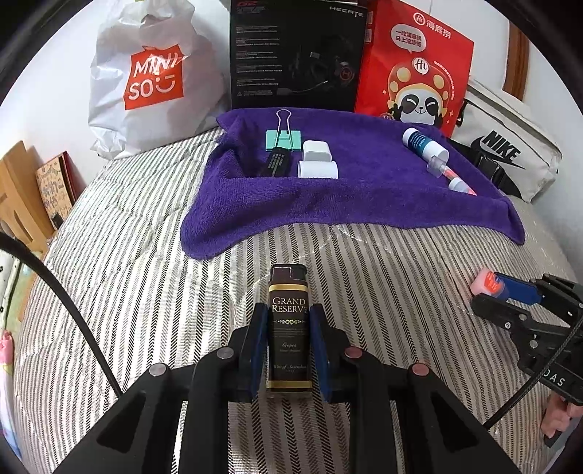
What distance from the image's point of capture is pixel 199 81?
0.727ft

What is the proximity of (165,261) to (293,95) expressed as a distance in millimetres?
314

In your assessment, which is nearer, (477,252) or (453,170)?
(477,252)

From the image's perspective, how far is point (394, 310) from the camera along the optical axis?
130 mm

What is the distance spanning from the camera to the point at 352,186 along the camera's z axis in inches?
6.01

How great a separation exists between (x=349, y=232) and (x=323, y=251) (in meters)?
0.03

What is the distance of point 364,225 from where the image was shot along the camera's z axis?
0.580ft

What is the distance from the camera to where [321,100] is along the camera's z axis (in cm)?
30.4

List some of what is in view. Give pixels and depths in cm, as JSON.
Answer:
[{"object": "striped bedcover", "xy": [146, 292], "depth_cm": 13.1}, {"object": "purple towel", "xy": [364, 197], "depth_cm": 15.8}, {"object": "mint binder clip", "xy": [284, 136], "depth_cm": 24.2}, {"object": "white-capped tube", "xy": [425, 144], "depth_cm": 25.3}]

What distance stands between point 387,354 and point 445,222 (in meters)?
0.15

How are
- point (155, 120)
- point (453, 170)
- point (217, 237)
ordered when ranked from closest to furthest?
point (217, 237), point (155, 120), point (453, 170)

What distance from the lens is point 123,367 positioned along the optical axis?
0.314 ft

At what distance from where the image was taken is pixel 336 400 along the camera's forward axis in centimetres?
6.6

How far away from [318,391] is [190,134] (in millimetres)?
356

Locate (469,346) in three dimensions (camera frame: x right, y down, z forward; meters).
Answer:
(0.129, 0.066, 0.109)

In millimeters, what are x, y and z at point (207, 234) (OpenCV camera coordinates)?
(-56, -13, 149)

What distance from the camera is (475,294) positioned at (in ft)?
0.44
